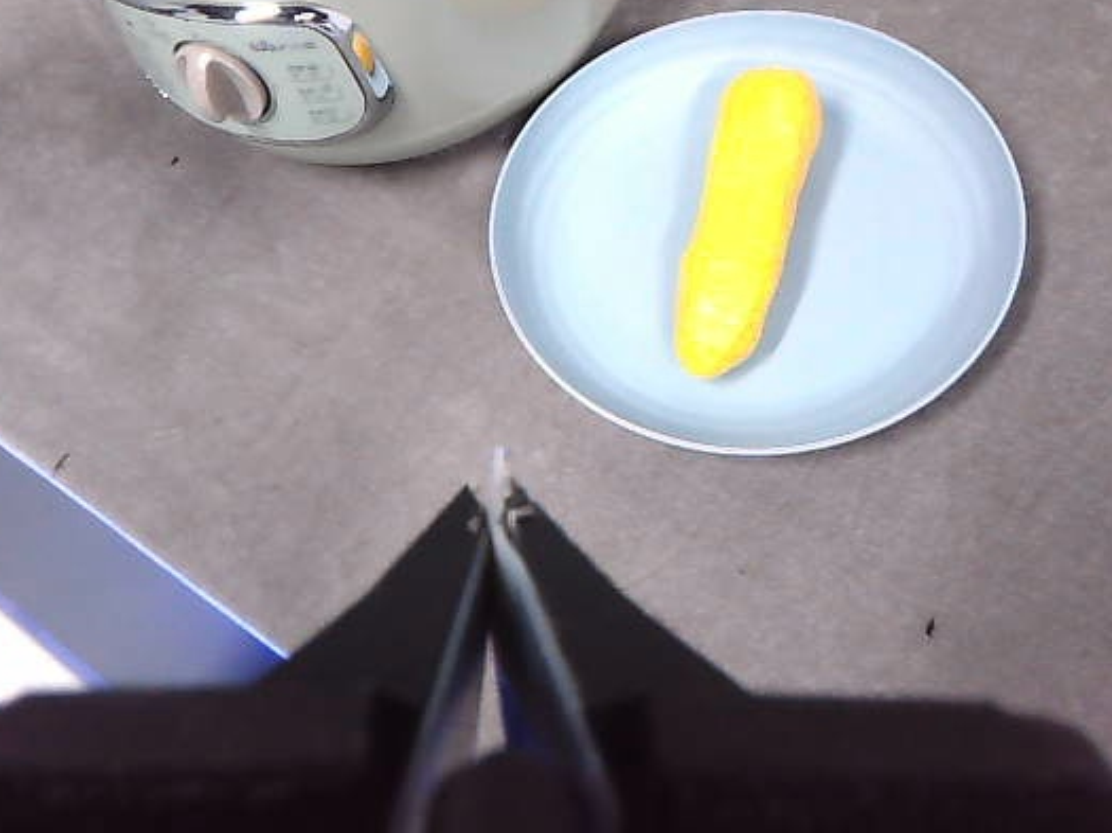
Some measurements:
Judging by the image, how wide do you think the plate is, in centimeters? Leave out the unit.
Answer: 20.0
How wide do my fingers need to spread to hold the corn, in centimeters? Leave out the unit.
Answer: 3.5
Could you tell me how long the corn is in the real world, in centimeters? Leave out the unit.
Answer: 12.8
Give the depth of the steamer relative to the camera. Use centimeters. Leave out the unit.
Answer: 35.1
